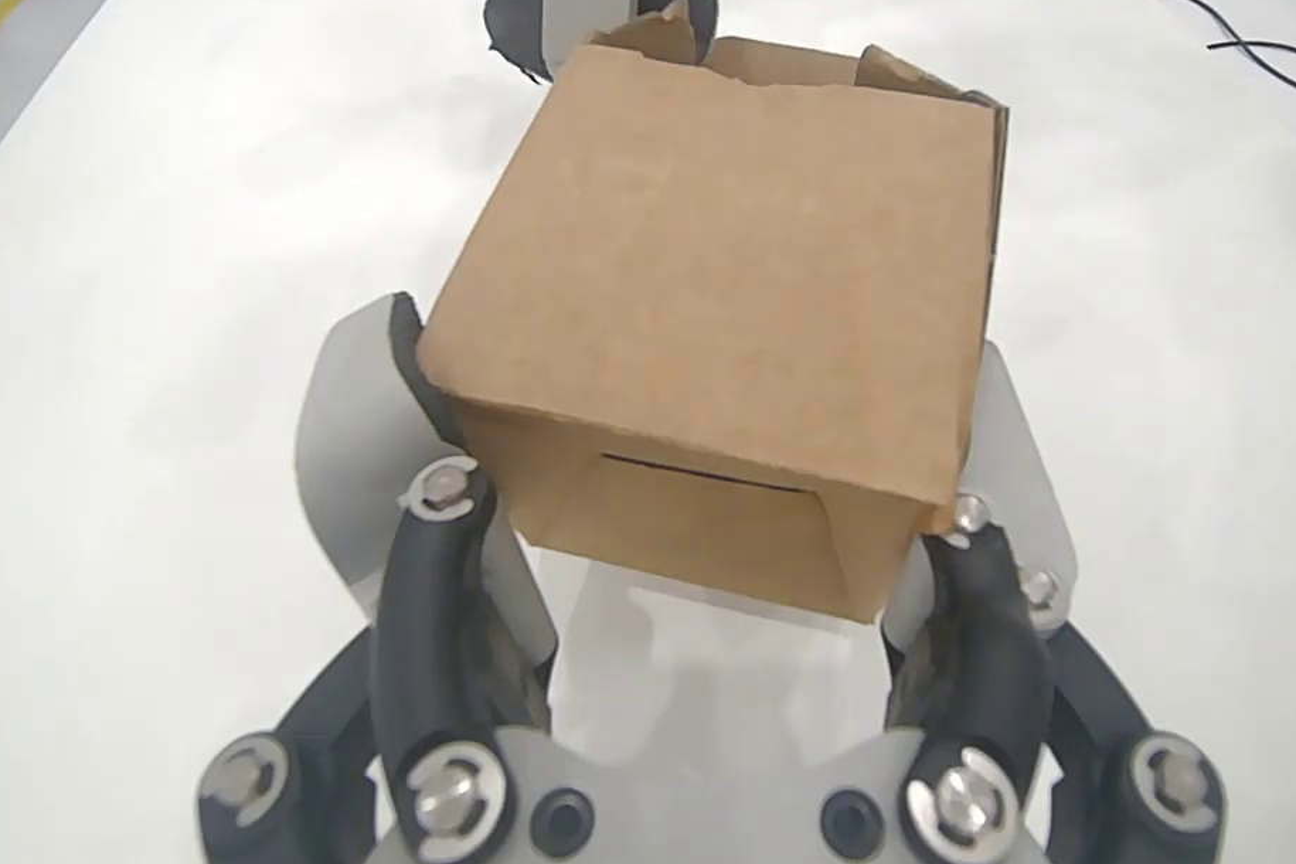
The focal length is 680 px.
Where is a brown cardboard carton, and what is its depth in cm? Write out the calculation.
Location: (704, 336)
Endpoints: (466, 244), (979, 360)
Size in pixels = sqrt((979 - 466)^2 + (360 - 244)^2) = 526 px
Physical size: about 8.0 cm
Depth = focal length * physical size / size in pixels = 680 * 8.0 / 526 = 10.3 cm
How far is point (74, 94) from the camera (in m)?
0.329
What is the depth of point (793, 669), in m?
0.168
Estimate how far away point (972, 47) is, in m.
0.333
